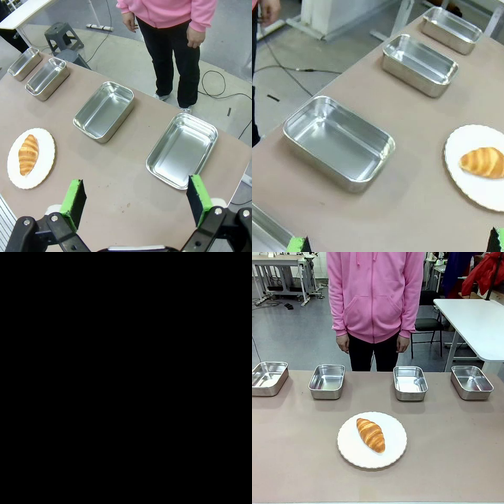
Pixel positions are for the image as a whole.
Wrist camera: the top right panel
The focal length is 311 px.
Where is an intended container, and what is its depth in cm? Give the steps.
Location: (337, 139)
Opposite edges: (296, 111), (380, 171)
Size in pixels = √((380 − 296)² + (171 − 111)²) = 103 px
Physical size ≈ 18.6 cm
Depth = focal length × physical size / size in pixels = 311 × 18.6 / 103 = 56.2 cm
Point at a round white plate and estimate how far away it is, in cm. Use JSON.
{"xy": [492, 200], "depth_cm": 59.7}
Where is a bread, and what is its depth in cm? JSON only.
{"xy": [488, 162], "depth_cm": 61.1}
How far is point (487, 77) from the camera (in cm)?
86.5
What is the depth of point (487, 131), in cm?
70.5
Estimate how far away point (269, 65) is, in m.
1.949
